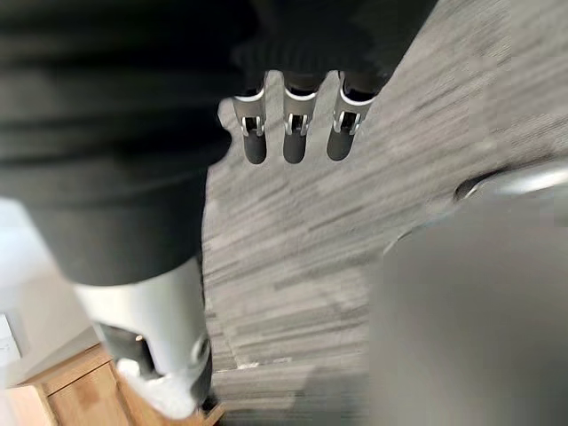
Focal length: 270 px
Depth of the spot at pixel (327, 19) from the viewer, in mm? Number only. 60
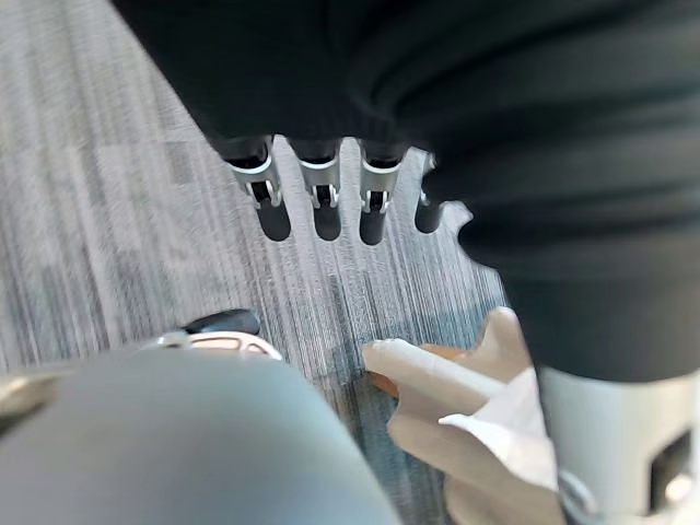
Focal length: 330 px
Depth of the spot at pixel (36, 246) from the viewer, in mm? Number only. 523
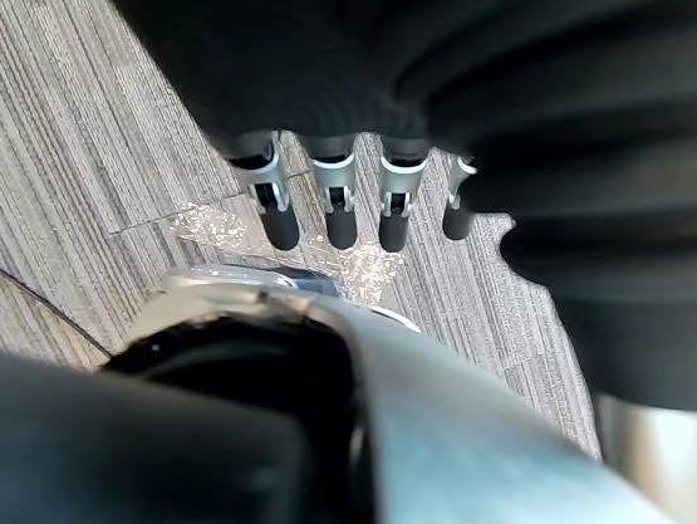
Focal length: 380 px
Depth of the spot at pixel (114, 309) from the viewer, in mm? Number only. 621
